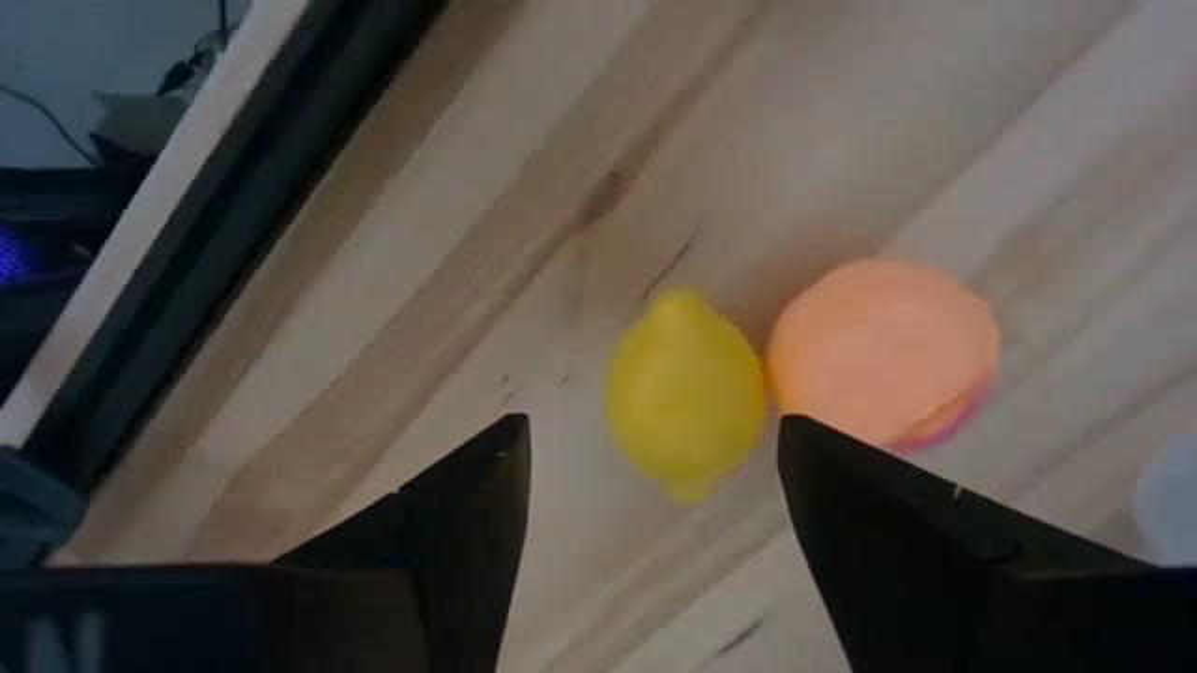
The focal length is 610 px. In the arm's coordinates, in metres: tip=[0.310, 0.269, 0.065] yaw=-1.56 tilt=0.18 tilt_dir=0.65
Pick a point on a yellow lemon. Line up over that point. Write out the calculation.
Yellow lemon: at (687, 372)
Going straight down, the gripper lands at: (662, 387)
Gap right in the image: about 0.006 m
Gap up in the image: about 0.004 m
Image right, in the arm's axes = (cos(yaw), sin(yaw)) = (cos(-1.56), sin(-1.56)) = (0.011, -1.000)
Image up, in the arm's axes = (-sin(yaw), cos(yaw)) = (1.000, 0.011)
Move = gap right * image right + gap up * image up = 0.006 * (0.011, -1.000) + 0.004 * (1.000, 0.011) = (0.004, -0.006) m
Goal = tip + move = (0.310, 0.269) + (0.004, -0.006) = (0.314, 0.263) m
Distance to move = sqrt(0.004^2 + (-0.006)^2) = 0.007 m
Lined up before moving (within 0.02 m)? 0.007 < 0.02, so yes
